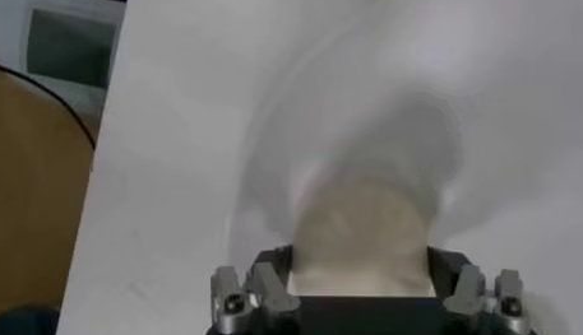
Query: Length of the straight line joining the plate located at column 564, row 114 and the surface at column 547, row 325 (centimetres)? Reply in plain English.
Result: The vector from the plate located at column 564, row 114 to the surface at column 547, row 325 has a length of 12.3 cm.
Query: Estimate the distance from the camera to the plate located at column 564, row 114. I need it in centimetres. Reply in plain English.
Result: The distance from the camera to the plate located at column 564, row 114 is 22.8 cm.
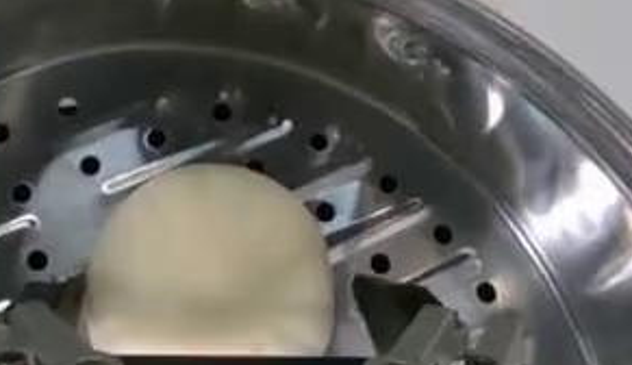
Query: Length of the straight line joining the small cream-white domed bun located at column 205, row 261 and the surface at column 628, row 155 (centimetres)? Reply in plain English.
Result: The vector from the small cream-white domed bun located at column 205, row 261 to the surface at column 628, row 155 has a length of 11.3 cm.
Query: Estimate the distance from the camera to the small cream-white domed bun located at column 205, row 261. I need it in centimetres. Reply in plain English.
Result: The distance from the camera to the small cream-white domed bun located at column 205, row 261 is 19.8 cm.
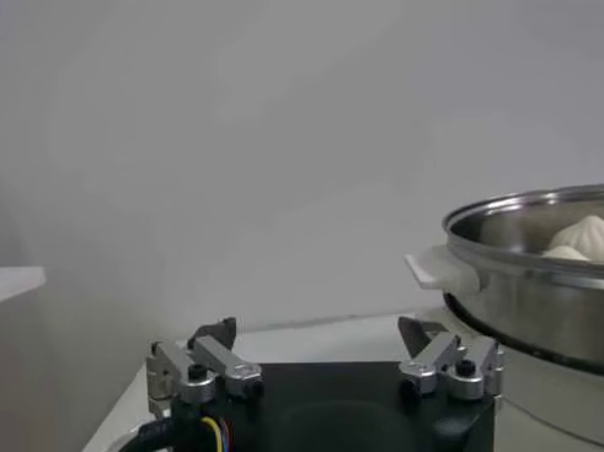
Query: Length of the straight line joining the steamer located at column 554, row 307 and the surface at column 229, row 98 (centimetres)? Reply in plain English.
Result: The vector from the steamer located at column 554, row 307 to the surface at column 229, row 98 has a length of 52.7 cm.
Query: Estimate the distance from the camera to the surface at column 41, row 39. I need it in centimetres. Reply in plain English.
Result: The distance from the camera to the surface at column 41, row 39 is 60.8 cm.
